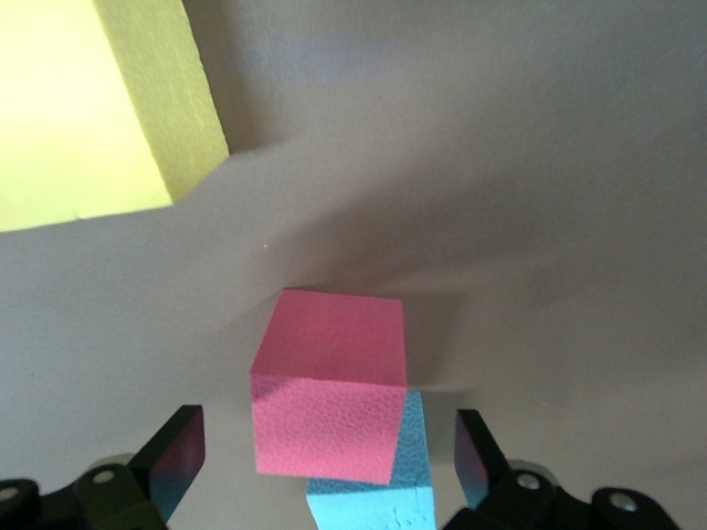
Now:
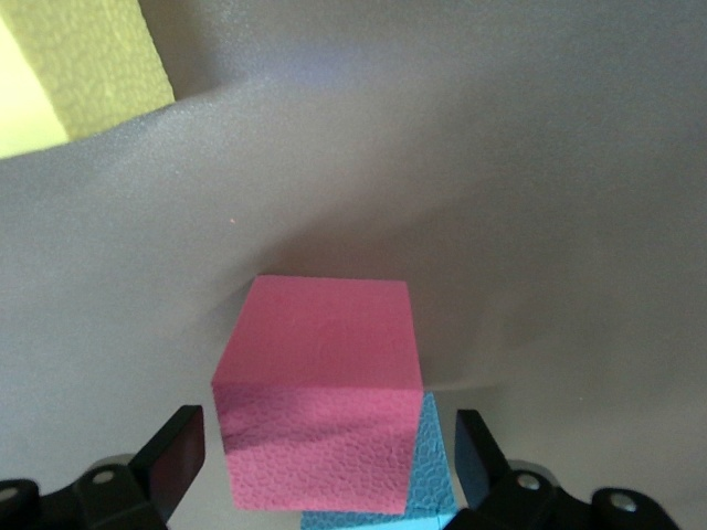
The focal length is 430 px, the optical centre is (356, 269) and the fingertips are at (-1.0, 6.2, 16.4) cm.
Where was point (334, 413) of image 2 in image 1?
[339, 401]
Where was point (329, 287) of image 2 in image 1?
[339, 302]
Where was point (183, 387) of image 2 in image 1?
[214, 375]
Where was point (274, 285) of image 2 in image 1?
[296, 298]
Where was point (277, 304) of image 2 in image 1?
[298, 313]
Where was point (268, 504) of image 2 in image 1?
[284, 469]
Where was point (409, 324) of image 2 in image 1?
[401, 335]
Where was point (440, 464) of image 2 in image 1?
[421, 449]
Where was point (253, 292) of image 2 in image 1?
[279, 302]
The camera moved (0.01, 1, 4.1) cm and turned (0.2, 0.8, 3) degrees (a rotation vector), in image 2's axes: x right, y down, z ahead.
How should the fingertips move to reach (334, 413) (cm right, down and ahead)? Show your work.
In image 1: (339, 401)
Lens distortion: small
Without the rotation = (339, 401) rotated by (-0.2, -0.8, -3) degrees = (340, 404)
Disparity in y = 404 - 413 = -9 px, too small to triangulate
Depth ≈ 12.4 cm
Right of the camera = (x - centre x) * depth / focal length = (334 - 356) * 12.4 / 430 = -0.6 cm
Down from the camera = (y - centre y) * depth / focal length = (413 - 269) * 12.4 / 430 = 4.2 cm
Offset = (right, down, depth) - fingertips = (-0.6, 4.2, 12.4) - (-1.0, 6.2, 16.4) = (0.4, -2.0, -4.0) cm
Would closing now pinch that exact spot? no
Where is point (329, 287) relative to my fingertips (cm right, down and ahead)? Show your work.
In image 1: (339, 302)
Lens distortion: small
Without the rotation = (339, 302) rotated by (-0.2, -0.8, -3) degrees = (335, 305)
Disparity in y = 305 - 287 = 18 px
Pixels from centre = 305 - 269 = 36 px
Depth = (focal length * move down - pixels from centre * move ahead) / disparity = (430 * 1 - 36 * 4.1) / 18 = (430 - 147.6) / 18 = 282.4 / 18 = 15.7 cm
Right of the camera = (x - centre x) * depth / focal length = (329 - 356) * 15.7 / 430 = -1.0 cm
Down from the camera = (y - centre y) * depth / focal length = (287 - 269) * 15.7 / 430 = 0.7 cm
Offset = (right, down, depth) - fingertips = (-1.0, 0.7, 15.7) - (-1.0, 6.2, 16.4) = (0.0, -5.5, -0.7) cm
Would closing now pinch that exact spot? no
